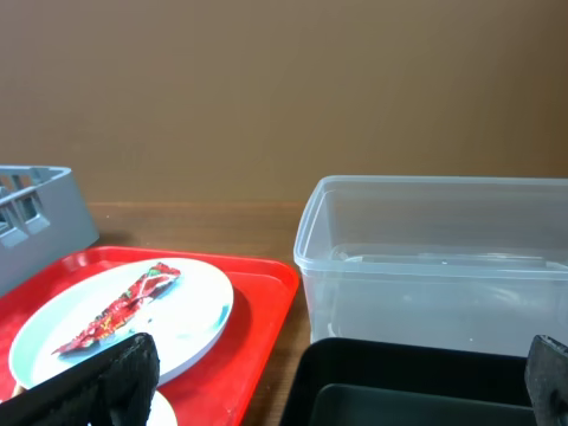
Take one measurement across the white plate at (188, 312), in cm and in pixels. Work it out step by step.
Physical span ≈ 18.3 cm
Opposite edges: (24, 325), (226, 319)
Span in pixels = √((226 - 24)² + (325 - 319)²) = 202 px
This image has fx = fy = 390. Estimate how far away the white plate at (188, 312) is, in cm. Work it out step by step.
Depth = focal length × physical span / span in pixels = 390 × 18.3 / 202 = 35.3 cm
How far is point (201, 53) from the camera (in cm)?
54.5
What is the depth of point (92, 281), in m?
0.400
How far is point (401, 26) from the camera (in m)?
0.516
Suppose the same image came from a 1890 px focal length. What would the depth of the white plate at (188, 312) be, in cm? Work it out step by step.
Depth = focal length × physical span / span in pixels = 1890 × 18.3 / 202 = 171.2 cm
